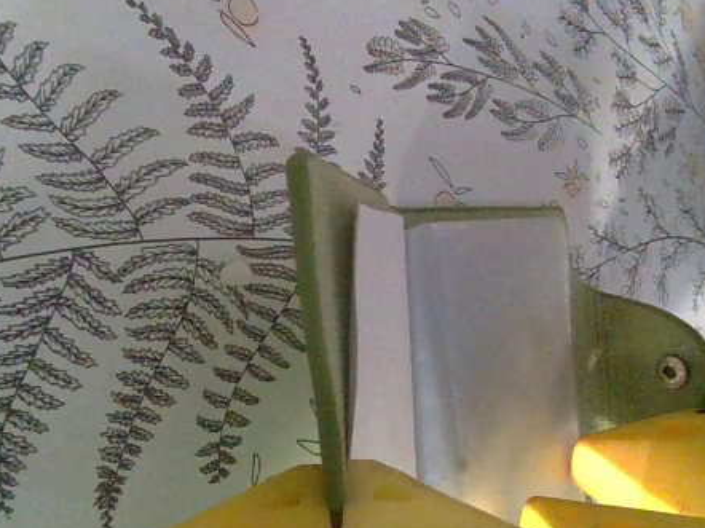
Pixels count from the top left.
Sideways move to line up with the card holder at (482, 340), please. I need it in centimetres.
Right: 3.9 cm.
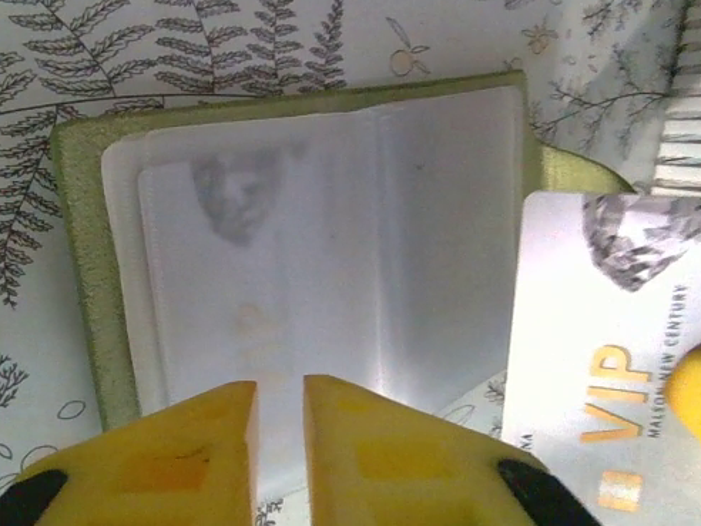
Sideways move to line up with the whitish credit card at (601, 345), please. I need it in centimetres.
Right: 7.2 cm.
